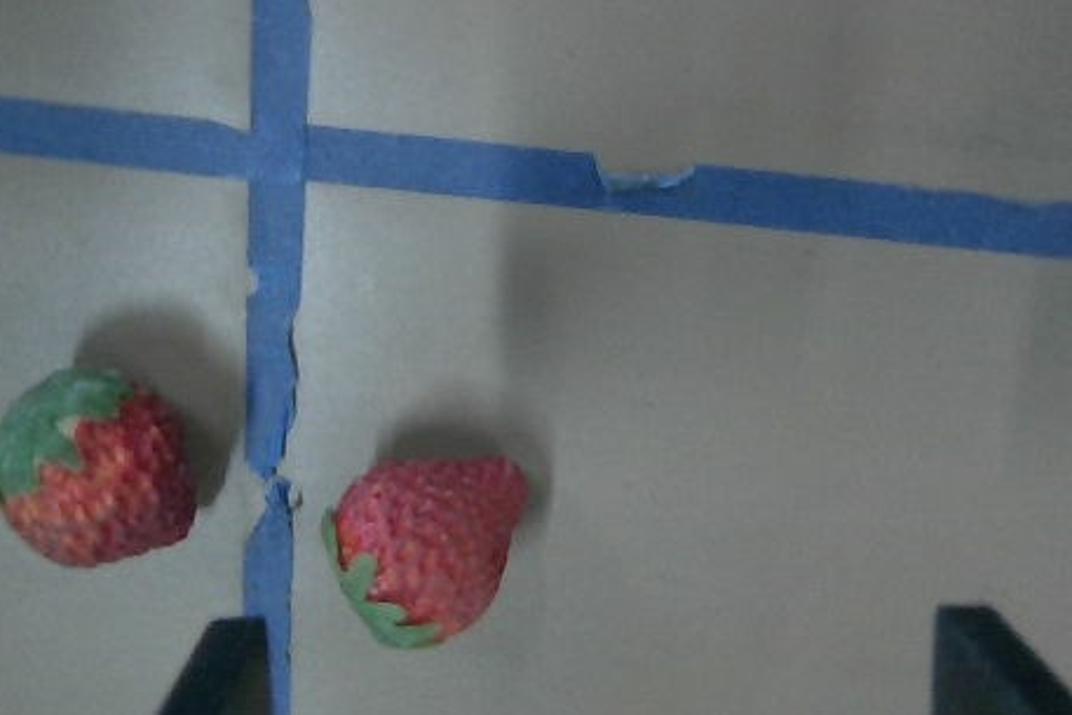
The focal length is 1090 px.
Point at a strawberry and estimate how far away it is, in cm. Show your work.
Pixel: (90, 477)
Opposite edges: (63, 370), (111, 559)
Apparent size = √((111 - 63)² + (559 - 370)²) = 195 px
Actual size ≈ 3.2 cm
Depth = focal length × actual size / apparent size = 1090 × 3.2 / 195 = 17.9 cm
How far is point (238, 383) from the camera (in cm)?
19.8
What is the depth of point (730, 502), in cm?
19.9
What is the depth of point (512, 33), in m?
0.17
